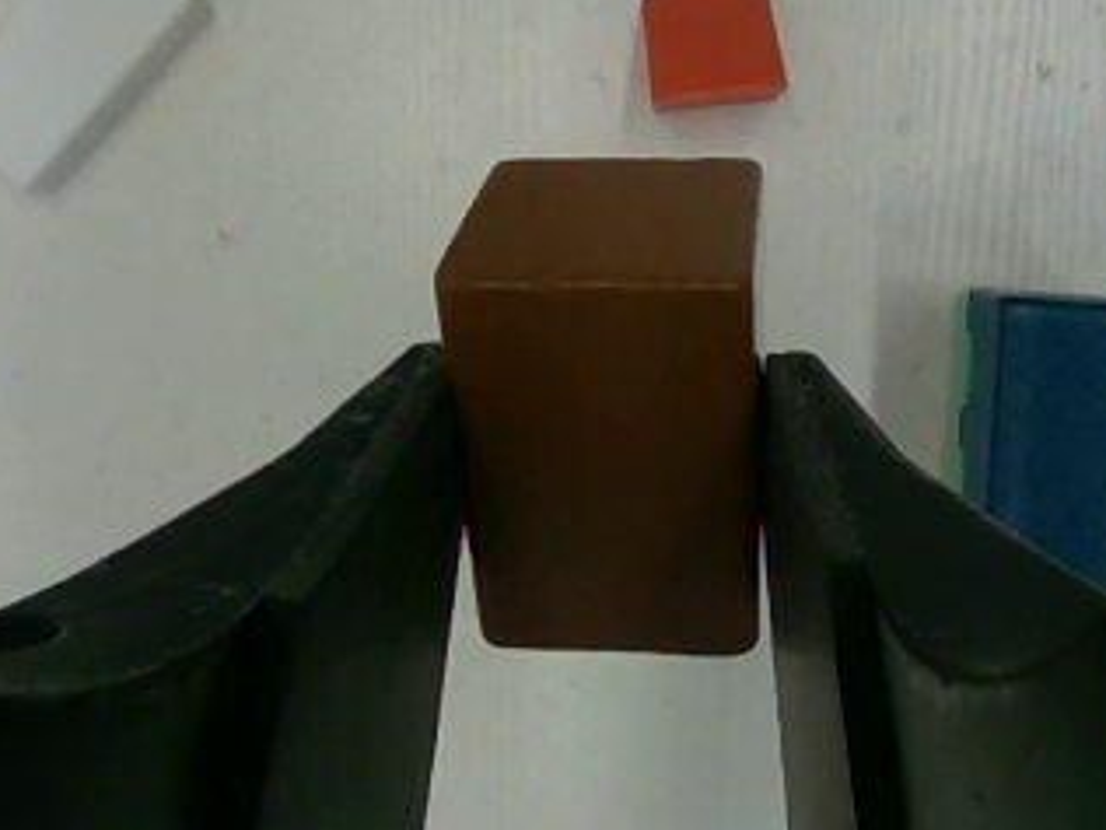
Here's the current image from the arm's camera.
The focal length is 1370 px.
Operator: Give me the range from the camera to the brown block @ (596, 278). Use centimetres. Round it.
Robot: 13cm
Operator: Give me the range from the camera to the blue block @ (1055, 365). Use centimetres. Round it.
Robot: 26cm
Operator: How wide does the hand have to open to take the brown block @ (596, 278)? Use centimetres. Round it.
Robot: 3cm
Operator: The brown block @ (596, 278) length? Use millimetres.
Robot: 51mm
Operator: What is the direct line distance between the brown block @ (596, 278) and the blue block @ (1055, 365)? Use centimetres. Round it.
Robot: 16cm
